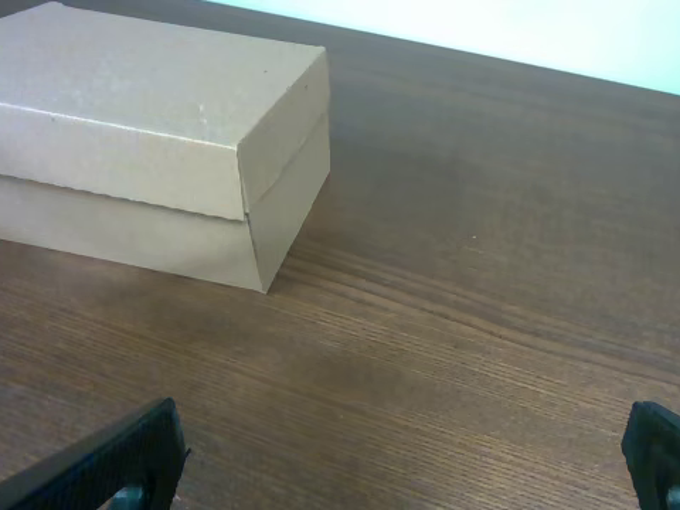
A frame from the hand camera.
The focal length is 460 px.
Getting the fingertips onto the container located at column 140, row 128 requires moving 12.5 cm left, 3.6 cm up and 14.5 cm forward.
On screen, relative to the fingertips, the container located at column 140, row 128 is higher.
